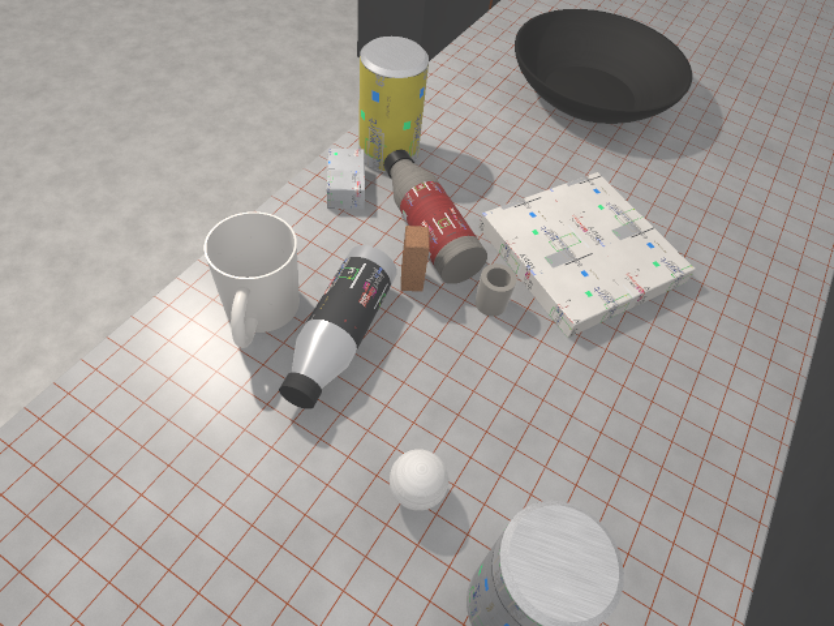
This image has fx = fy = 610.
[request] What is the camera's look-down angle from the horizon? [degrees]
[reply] 54
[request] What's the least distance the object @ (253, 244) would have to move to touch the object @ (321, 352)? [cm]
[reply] 2.2
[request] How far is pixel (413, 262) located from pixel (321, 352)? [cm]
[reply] 12.1
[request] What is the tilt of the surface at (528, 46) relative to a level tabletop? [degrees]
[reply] 50
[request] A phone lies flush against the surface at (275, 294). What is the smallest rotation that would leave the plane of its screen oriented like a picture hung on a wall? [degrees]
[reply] 2
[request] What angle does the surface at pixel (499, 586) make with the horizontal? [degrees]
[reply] 89
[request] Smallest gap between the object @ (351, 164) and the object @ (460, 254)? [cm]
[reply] 2.0
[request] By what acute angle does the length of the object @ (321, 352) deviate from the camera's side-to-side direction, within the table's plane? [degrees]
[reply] 69
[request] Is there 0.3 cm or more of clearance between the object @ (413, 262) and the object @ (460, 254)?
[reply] Yes.
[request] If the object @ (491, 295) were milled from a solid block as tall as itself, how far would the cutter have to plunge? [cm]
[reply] 3.2
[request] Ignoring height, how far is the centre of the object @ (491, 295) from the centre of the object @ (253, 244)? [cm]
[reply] 20.9
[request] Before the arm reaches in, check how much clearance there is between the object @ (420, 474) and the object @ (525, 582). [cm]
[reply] 4.9
